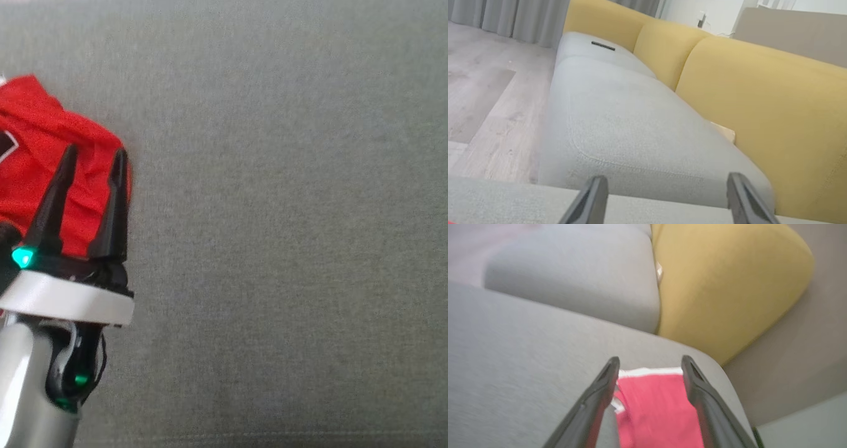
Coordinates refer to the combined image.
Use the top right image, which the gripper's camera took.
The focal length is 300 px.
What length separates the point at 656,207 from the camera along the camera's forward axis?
41.4 cm

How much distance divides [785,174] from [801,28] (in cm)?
84.3

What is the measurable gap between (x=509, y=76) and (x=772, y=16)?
162.9 cm

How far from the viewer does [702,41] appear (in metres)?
1.65

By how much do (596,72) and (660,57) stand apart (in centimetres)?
90.5

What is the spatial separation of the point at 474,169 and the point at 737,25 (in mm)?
1622

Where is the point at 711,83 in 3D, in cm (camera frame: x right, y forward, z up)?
(28.3, 136.3, 12.4)

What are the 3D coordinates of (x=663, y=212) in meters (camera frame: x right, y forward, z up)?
(0.022, 0.404, -0.139)

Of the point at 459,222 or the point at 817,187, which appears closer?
the point at 459,222

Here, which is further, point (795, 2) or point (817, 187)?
point (795, 2)

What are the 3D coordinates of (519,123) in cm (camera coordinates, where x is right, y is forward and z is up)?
(-58.5, 143.6, -5.8)

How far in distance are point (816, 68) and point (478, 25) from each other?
11.270 ft

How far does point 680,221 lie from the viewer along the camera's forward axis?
0.39 metres

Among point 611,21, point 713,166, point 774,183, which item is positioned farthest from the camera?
point 611,21

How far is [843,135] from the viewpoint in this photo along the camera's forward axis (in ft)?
2.27

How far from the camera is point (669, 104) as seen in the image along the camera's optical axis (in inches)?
43.80

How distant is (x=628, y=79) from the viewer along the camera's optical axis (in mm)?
1257

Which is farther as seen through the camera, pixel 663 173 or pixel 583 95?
pixel 583 95

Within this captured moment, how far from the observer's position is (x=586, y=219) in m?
0.08

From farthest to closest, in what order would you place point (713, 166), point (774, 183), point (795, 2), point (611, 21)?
point (611, 21), point (795, 2), point (774, 183), point (713, 166)

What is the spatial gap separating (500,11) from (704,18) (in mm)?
2215

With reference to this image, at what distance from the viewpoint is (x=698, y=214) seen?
1.411 feet

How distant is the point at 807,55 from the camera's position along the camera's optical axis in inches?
50.74
